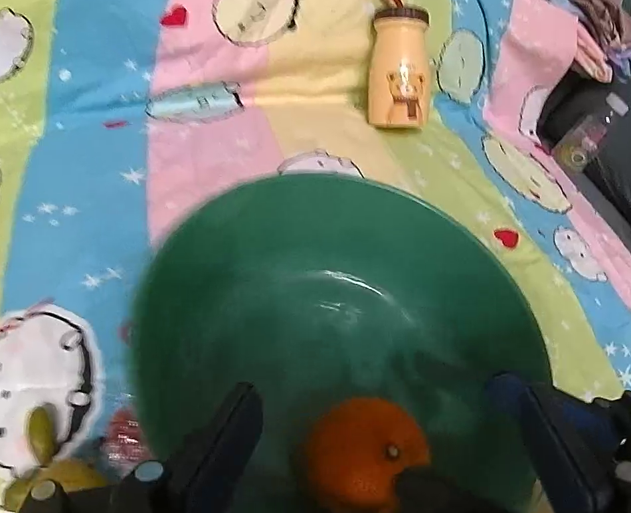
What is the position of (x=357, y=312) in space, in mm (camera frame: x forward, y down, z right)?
(264, 37, 27)

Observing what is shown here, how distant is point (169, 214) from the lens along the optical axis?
0.956 ft

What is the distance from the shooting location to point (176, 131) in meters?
0.360

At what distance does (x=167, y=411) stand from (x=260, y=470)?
5.8 centimetres

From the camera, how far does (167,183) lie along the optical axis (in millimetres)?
312

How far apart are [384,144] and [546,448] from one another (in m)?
0.381

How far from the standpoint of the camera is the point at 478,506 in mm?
80

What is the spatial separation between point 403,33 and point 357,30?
0.057 meters

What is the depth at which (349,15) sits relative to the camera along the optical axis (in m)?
0.404

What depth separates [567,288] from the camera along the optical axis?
34.4cm

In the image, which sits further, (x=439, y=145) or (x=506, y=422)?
(x=439, y=145)

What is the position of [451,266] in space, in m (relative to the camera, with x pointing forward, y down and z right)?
(0.243, 0.006, 0.085)

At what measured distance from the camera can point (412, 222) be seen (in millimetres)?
245

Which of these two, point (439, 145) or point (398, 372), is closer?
point (398, 372)

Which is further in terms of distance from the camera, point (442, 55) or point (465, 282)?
point (442, 55)

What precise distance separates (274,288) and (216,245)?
0.057 meters

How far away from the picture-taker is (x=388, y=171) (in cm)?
38.8

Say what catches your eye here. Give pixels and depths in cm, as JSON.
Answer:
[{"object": "bottle", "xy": [399, 67], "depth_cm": 39.5}, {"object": "orange", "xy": [362, 456], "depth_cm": 15.8}, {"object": "green bowl", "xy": [260, 259], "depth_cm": 24.9}]
